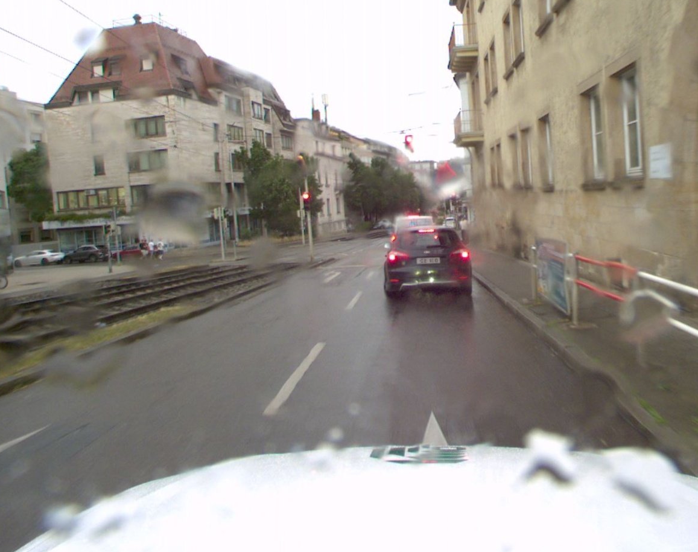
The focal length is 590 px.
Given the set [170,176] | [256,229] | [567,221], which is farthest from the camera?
[256,229]

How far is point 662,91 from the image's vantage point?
7.29m

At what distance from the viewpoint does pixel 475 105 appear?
94.5ft

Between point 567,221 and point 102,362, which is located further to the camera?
point 567,221

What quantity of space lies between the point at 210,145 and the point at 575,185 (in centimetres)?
5480

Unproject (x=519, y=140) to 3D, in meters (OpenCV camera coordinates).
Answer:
(5.35, -4.16, 17.41)

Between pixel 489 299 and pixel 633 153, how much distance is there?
363 cm

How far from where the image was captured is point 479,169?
29.2m

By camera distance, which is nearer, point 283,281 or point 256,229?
point 283,281

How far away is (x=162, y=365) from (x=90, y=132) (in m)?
58.5

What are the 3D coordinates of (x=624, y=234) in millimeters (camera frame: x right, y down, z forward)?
(4562, -680, 9177)

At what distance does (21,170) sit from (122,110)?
29701mm

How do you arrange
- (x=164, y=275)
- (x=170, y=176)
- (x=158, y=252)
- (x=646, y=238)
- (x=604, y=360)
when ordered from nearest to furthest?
1. (x=604, y=360)
2. (x=646, y=238)
3. (x=164, y=275)
4. (x=158, y=252)
5. (x=170, y=176)

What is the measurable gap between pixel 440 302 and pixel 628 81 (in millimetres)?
5002

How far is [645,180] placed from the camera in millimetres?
8123

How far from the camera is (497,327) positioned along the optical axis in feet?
26.4

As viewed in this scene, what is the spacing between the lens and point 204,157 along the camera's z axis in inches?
2394

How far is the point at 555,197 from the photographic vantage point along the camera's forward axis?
44.2 feet

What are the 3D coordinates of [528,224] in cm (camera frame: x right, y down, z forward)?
(547, -156, 1707)

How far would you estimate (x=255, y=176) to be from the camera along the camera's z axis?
62848 millimetres

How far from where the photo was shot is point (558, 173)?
42.7 feet

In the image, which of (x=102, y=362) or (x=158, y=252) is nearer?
(x=102, y=362)

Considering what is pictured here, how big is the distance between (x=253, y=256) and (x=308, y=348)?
30236mm
